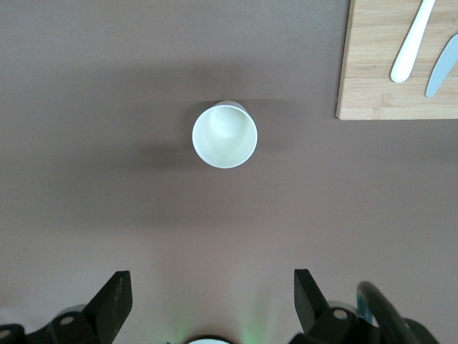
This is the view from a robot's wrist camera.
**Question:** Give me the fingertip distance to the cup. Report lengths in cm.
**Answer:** 25.8

